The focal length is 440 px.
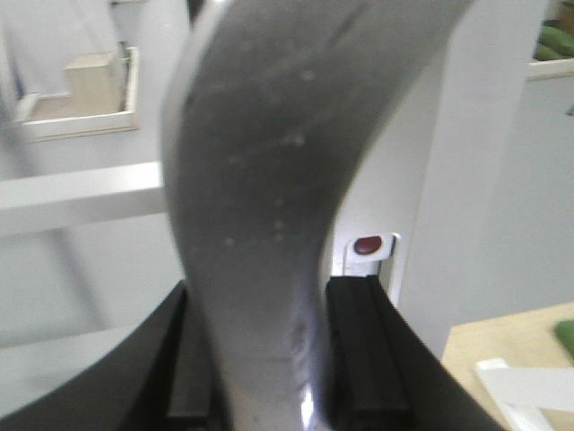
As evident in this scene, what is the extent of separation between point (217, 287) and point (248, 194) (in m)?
0.019

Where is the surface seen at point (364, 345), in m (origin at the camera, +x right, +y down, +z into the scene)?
(0.017, 0.028, 0.083)

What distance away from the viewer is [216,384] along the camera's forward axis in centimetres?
8.2

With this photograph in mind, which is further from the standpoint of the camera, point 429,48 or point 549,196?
point 549,196

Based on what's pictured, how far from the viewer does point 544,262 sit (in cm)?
149.5

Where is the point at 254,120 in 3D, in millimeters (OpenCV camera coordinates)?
(-3, -10, 59)

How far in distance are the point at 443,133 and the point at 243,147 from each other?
0.151 metres

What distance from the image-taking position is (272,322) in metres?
0.079

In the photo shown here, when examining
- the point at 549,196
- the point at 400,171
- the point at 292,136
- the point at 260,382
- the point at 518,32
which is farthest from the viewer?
the point at 549,196

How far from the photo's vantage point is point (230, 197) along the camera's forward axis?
0.212ft

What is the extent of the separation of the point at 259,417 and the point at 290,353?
15 mm

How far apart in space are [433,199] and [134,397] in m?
0.161

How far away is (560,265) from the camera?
1480 mm

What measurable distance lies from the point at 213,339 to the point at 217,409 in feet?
0.043

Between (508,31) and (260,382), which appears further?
(508,31)

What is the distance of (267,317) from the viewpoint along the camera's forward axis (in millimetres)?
78

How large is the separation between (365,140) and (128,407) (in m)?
0.051

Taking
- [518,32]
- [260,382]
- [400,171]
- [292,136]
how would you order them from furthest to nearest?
[518,32] → [400,171] → [260,382] → [292,136]

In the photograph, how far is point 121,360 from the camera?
0.078 meters

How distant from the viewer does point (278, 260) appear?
0.072 m

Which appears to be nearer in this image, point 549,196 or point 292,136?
point 292,136

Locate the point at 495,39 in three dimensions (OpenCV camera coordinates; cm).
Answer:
(11.0, -7.9, 22.4)

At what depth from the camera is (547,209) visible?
1733mm
